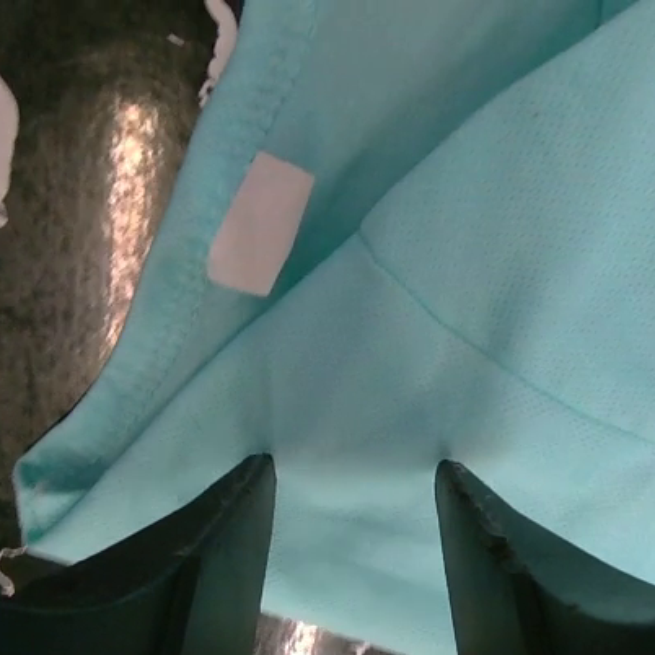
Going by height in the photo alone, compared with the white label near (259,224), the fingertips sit lower.
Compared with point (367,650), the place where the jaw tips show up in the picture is higher.
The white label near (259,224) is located 6.1cm from the end effector's fingertips.
